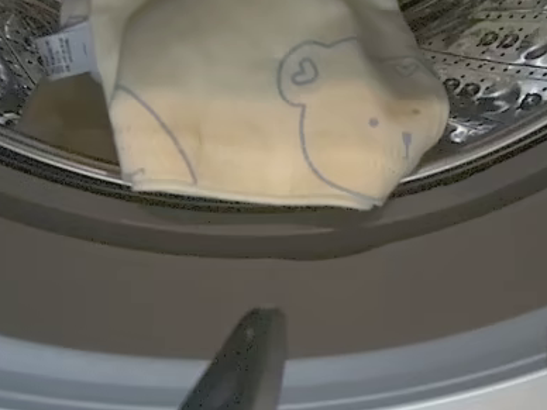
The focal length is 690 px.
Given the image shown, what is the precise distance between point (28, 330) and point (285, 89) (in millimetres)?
98

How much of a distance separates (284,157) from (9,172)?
7.9 centimetres

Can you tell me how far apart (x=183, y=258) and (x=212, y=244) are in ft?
0.035

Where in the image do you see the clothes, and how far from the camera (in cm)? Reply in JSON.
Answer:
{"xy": [248, 35], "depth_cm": 22.6}

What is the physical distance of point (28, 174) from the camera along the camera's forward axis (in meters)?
0.224

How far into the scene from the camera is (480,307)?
183 millimetres

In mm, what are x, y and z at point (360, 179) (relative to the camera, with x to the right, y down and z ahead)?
(26, -8, 212)

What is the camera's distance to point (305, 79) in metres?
0.218

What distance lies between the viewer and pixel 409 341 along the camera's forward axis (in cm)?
18.8

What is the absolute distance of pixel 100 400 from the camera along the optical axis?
0.198 meters

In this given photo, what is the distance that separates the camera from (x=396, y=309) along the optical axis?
0.639 feet

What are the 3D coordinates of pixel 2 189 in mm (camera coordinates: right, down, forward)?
(-75, -4, 214)

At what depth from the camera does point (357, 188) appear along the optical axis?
213 mm

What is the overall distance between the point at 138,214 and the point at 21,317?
0.052 meters

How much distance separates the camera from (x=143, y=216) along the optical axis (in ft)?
0.744
